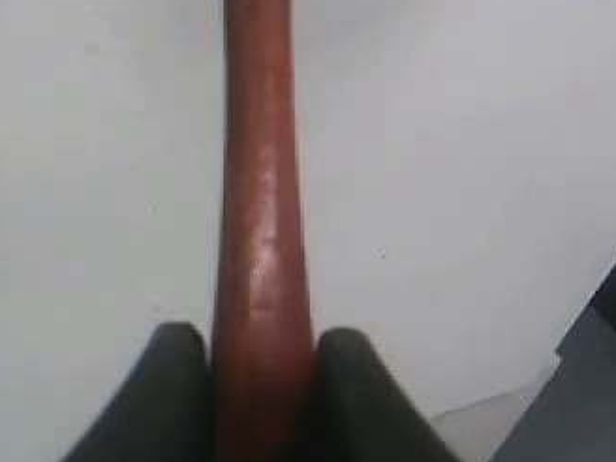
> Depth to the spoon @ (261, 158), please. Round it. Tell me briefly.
The depth of the spoon @ (261, 158) is 0.11 m.
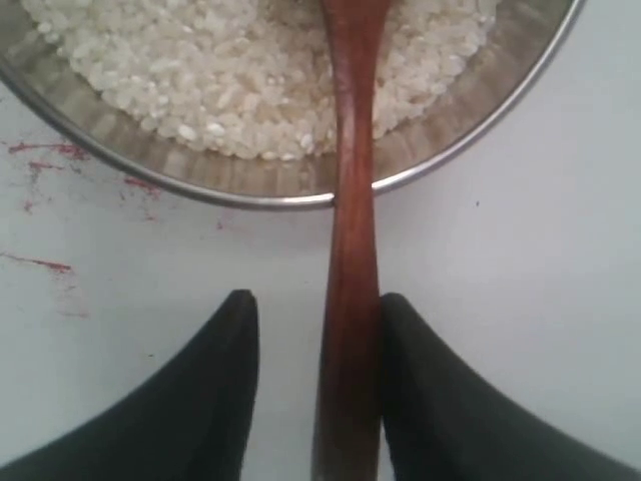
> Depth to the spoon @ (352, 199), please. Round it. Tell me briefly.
The depth of the spoon @ (352, 199) is 0.11 m.
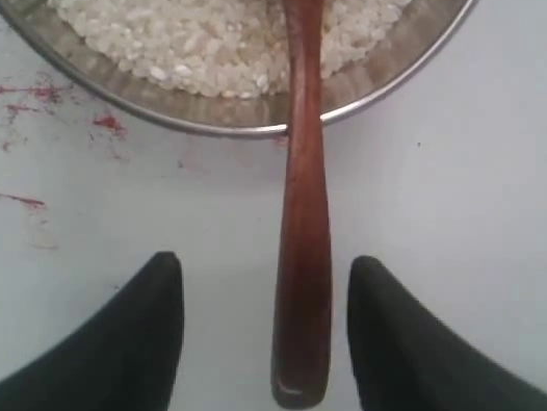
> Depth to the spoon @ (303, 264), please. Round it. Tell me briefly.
The depth of the spoon @ (303, 264) is 0.13 m.
